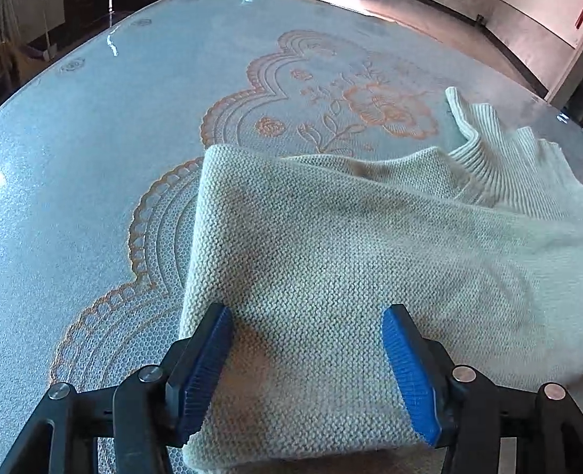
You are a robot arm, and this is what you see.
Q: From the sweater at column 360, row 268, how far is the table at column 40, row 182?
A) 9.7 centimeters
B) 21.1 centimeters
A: B)
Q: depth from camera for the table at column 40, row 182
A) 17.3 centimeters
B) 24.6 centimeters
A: A)
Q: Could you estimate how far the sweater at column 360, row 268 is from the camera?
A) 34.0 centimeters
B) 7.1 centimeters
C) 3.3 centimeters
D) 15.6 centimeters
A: D)
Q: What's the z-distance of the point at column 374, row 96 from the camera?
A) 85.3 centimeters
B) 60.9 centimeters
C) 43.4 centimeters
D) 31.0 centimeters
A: D)
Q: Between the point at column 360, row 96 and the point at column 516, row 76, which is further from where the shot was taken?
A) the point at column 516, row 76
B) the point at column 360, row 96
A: A)
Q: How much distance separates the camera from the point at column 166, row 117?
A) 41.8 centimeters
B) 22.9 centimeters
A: B)
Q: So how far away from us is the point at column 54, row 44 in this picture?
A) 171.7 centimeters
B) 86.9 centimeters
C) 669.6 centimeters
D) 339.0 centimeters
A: A)
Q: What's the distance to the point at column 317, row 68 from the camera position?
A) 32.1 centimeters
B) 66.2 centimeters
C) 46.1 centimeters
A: A)
